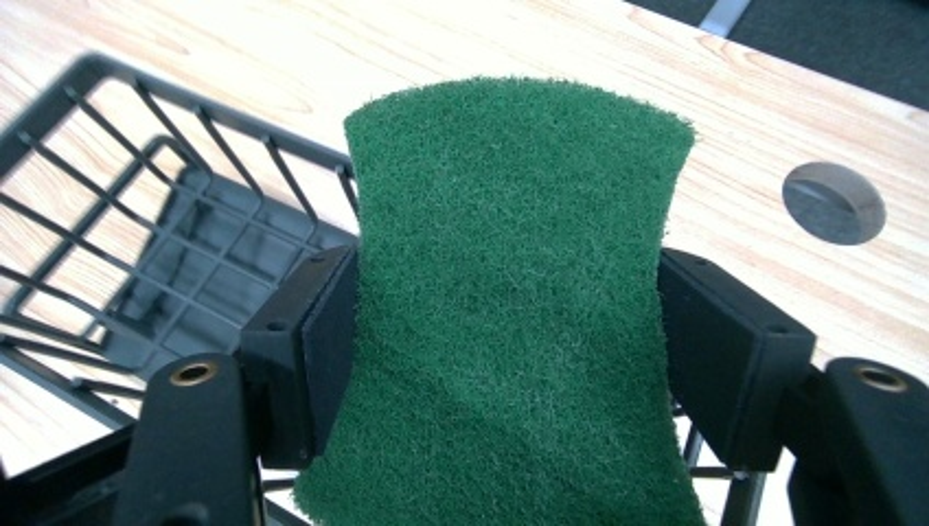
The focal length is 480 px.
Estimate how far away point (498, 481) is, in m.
0.08
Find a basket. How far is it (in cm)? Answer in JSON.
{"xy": [171, 202], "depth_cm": 20.3}
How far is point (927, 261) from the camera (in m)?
0.23
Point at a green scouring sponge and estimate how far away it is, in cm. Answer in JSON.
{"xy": [505, 426], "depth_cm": 7.8}
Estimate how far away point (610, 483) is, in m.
0.08
